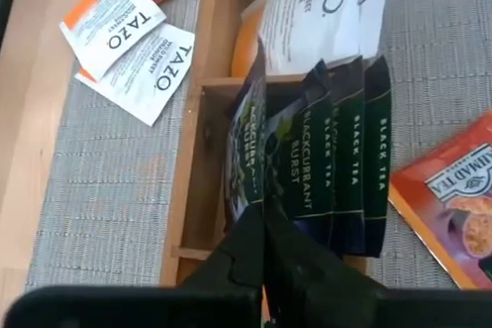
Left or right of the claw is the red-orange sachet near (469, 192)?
right
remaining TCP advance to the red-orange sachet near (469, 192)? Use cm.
3.8 centimetres
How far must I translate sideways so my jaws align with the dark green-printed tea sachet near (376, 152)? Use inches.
right by 1.4 inches
